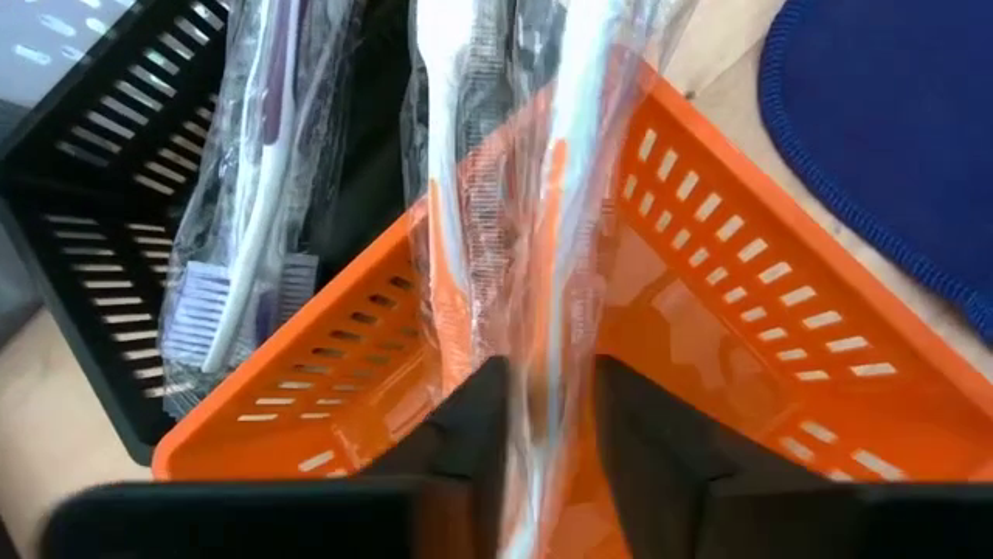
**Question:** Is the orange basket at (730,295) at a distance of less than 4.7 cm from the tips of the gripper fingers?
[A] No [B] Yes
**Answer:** A

